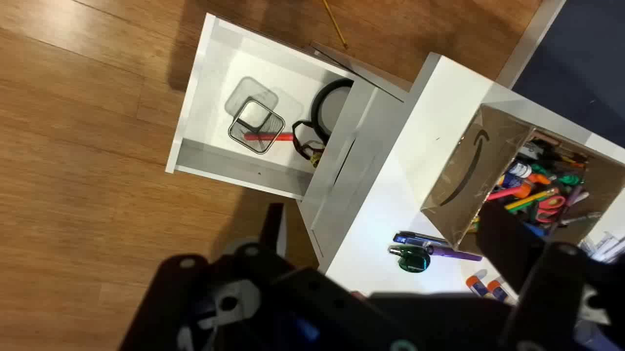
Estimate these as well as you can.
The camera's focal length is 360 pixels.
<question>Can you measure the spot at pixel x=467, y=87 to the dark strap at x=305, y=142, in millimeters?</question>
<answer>479 millimeters</answer>
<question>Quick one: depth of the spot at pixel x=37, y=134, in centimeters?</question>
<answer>109.3 centimeters</answer>
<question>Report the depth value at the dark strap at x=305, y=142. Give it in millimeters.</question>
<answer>927 millimeters</answer>
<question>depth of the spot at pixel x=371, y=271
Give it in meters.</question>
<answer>0.647 meters</answer>
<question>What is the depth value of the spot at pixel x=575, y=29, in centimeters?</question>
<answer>120.8 centimeters</answer>
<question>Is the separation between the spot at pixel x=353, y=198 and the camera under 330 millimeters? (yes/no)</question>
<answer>No</answer>
